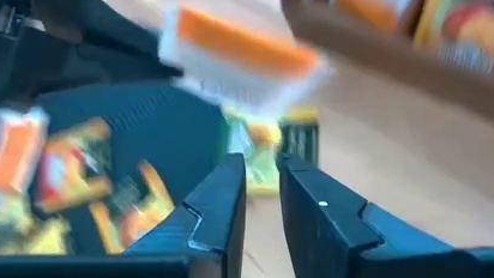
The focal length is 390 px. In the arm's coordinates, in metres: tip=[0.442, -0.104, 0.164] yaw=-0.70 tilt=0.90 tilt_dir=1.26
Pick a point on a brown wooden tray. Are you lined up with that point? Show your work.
Brown wooden tray: at (426, 52)
Where the gripper would land if lowered straight down: (365, 242)
Error right in the image ≈ 0.055 m
Error up in the image ≈ 0.099 m
Image right, in the arm's axes = (cos(yaw), sin(yaw)) = (cos(-0.70), sin(-0.70)) = (0.765, -0.644)
Image up, in the arm's axes = (-sin(yaw), cos(yaw)) = (0.644, 0.765)
Move = error right · image right + error up · image up = 0.055 · (0.765, -0.644) + 0.099 · (0.644, 0.765) = (0.106, 0.040) m
New position = tip + move = (0.442, -0.104) + (0.106, 0.040) = (0.548, -0.064) m
Distance to move = √(0.106² + 0.040²) = 0.113 m
Lined up (within 0.02 m)? 0.113 ≥ 0.02, so no
